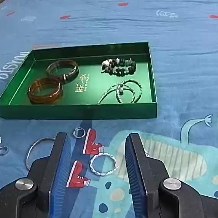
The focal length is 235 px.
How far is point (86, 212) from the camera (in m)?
0.270
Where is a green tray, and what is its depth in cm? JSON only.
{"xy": [77, 112], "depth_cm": 40.0}
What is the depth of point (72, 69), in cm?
55.0
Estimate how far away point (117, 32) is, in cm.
71.4
